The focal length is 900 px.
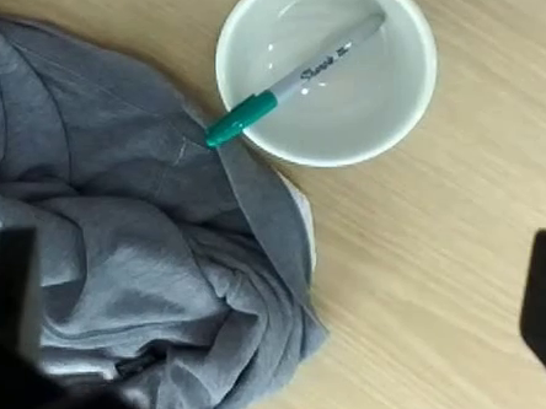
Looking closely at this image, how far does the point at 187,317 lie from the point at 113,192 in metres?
0.107

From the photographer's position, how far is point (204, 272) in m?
0.626

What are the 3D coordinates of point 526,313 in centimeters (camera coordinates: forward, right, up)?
(17.0, 4.3, -1.9)

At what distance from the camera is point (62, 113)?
0.644 metres

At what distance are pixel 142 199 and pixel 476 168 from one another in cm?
23.2

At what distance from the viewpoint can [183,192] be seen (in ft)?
2.147

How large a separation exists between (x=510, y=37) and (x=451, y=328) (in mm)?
224

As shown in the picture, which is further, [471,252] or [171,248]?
[471,252]

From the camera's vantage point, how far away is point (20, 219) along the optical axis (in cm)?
58.3

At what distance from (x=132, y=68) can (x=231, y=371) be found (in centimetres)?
22.1

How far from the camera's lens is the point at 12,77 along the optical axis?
0.615 meters

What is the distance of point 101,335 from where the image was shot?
2.086 feet

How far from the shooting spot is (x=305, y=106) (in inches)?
24.26

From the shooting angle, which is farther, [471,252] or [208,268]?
[471,252]

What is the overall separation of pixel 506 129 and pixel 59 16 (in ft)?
1.026

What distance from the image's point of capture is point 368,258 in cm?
68.8

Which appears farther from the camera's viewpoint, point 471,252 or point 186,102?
point 471,252

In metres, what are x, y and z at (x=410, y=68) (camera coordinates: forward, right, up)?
(0.574, 0.082, 0.084)

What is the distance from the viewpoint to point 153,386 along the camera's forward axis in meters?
0.669

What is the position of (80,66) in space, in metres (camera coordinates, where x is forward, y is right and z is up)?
(0.623, -0.136, 0.098)

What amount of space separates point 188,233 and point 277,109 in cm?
11.1
